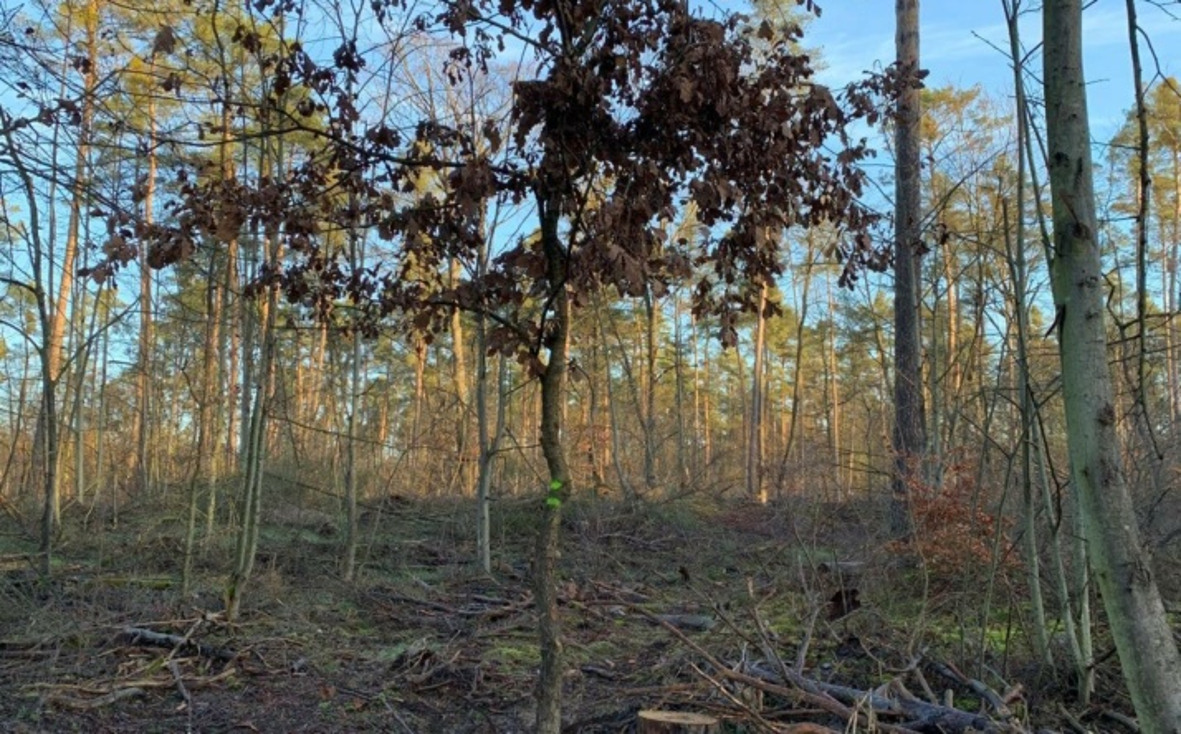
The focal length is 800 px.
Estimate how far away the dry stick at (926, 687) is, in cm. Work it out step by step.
Opposite edges: (913, 666), (935, 703)
True size ≈ 22.4 cm
Size in the image = √((935 − 913)² + (703 − 666)²) = 43 px
Depth = focal length × true size ÷ size in the image = 800 × 22.4 ÷ 43 = 416.7 cm
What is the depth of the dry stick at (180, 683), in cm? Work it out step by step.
Opposite edges: (169, 658), (191, 713)
True size ≈ 36.0 cm
Size in the image = √((191 − 169)² + (713 − 658)²) = 59 px
Depth = focal length × true size ÷ size in the image = 800 × 36.0 ÷ 59 = 488.1 cm
